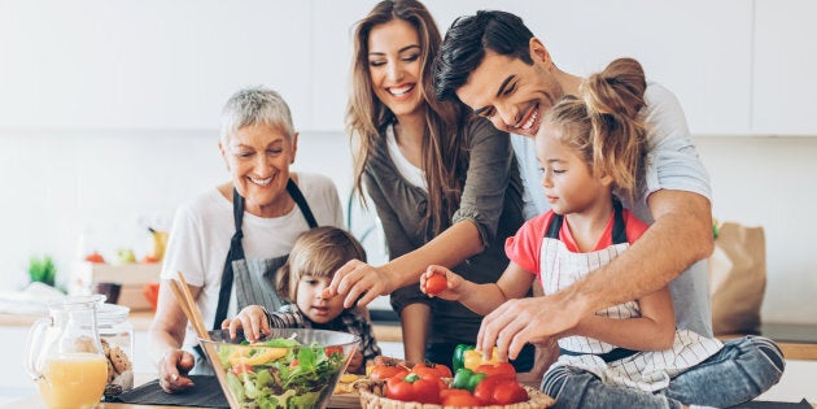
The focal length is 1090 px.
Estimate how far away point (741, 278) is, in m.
3.447
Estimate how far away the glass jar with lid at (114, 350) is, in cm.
204.5
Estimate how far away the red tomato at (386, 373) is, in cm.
186.1
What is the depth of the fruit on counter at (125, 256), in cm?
388.7
